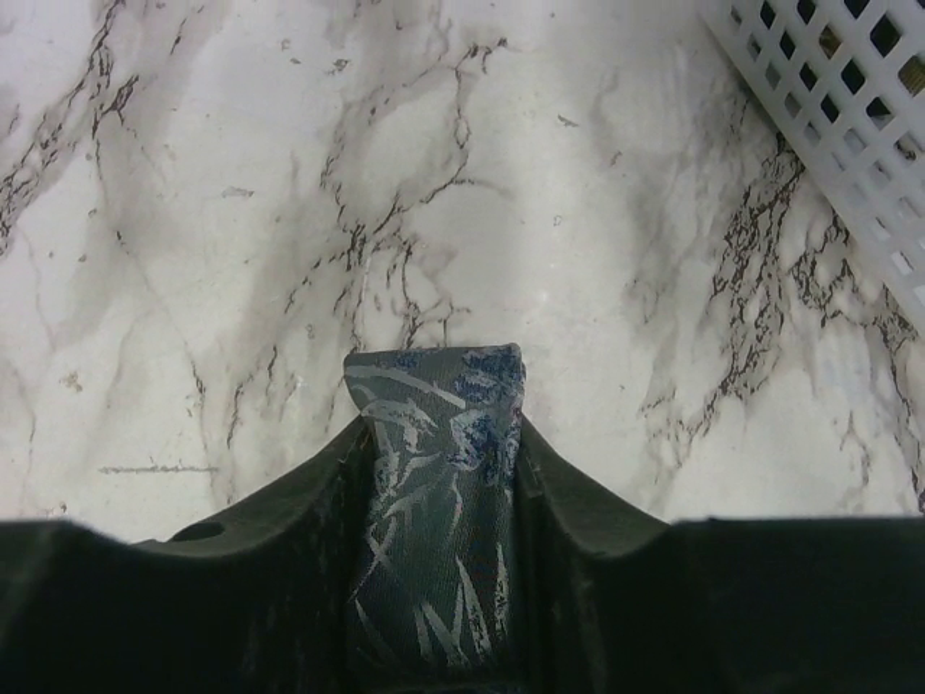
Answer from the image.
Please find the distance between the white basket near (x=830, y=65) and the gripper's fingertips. About 129mm.
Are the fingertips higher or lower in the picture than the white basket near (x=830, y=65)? Lower.
